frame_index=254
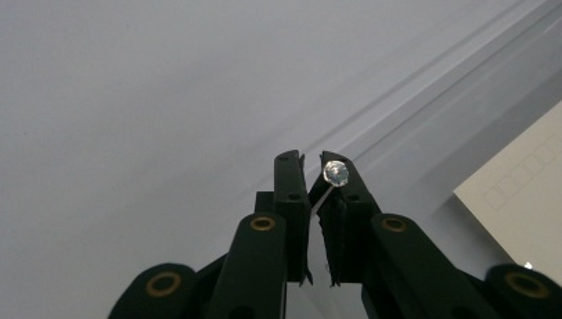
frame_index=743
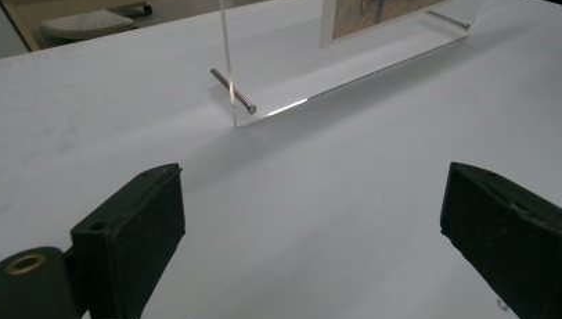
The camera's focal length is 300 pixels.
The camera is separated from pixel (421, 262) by 6.5 inches.
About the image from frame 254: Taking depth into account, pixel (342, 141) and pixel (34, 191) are 6.4 inches apart.
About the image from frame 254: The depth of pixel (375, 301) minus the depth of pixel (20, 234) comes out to -2.8 inches.
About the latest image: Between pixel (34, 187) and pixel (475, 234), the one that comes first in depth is pixel (475, 234).
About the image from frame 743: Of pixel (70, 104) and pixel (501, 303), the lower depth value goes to pixel (501, 303).
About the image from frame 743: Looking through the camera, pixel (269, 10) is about 16.5 inches away.
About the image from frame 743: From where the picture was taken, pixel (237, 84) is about 11.3 inches away.
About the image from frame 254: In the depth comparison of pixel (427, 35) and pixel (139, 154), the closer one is pixel (139, 154).
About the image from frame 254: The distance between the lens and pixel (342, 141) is 6.7 inches.
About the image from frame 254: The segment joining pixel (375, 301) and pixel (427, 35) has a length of 7.8 inches.
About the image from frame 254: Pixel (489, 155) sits 6.7 inches from the camera.
